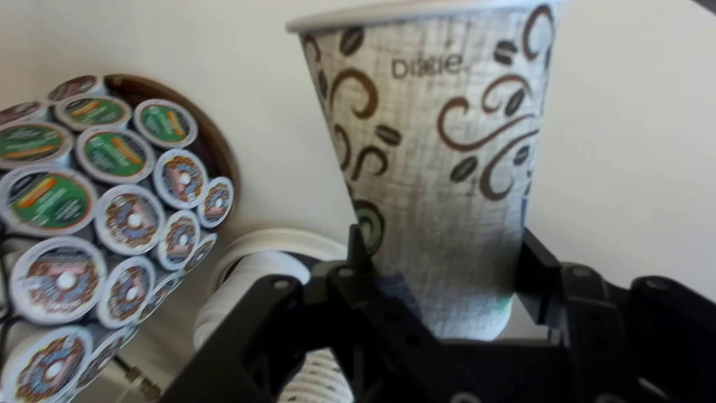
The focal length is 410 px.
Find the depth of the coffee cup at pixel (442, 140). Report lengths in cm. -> 11.1 centimetres
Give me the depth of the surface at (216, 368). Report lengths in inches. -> 3.4 inches
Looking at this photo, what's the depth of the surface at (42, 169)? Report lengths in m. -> 0.235 metres
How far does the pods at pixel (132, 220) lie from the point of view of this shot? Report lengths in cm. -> 27.5 centimetres
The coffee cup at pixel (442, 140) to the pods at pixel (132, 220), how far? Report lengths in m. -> 0.242 metres
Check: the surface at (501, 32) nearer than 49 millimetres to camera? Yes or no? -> No
